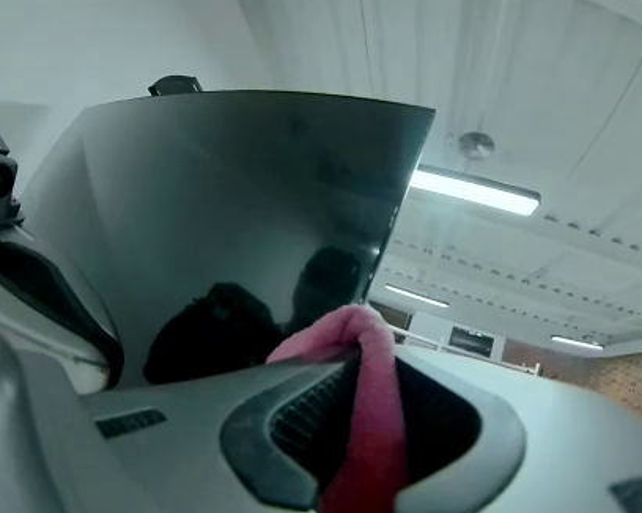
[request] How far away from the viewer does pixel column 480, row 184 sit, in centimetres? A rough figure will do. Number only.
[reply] 107
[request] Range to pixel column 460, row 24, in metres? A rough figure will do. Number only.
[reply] 0.66
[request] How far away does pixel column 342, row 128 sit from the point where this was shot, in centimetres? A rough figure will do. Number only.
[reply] 18
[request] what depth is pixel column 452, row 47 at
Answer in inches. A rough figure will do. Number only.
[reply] 31
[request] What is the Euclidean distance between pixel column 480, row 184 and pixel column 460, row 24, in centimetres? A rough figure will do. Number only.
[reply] 85
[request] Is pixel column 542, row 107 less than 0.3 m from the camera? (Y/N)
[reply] N.
